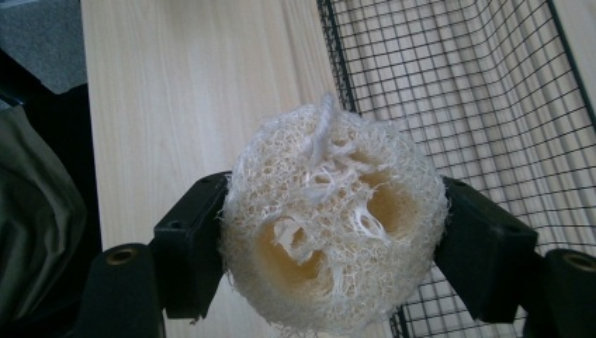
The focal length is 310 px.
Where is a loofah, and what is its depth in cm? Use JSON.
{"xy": [336, 203], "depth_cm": 6.5}
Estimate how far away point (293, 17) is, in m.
0.302
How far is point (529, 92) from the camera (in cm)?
27.1
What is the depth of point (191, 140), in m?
0.289
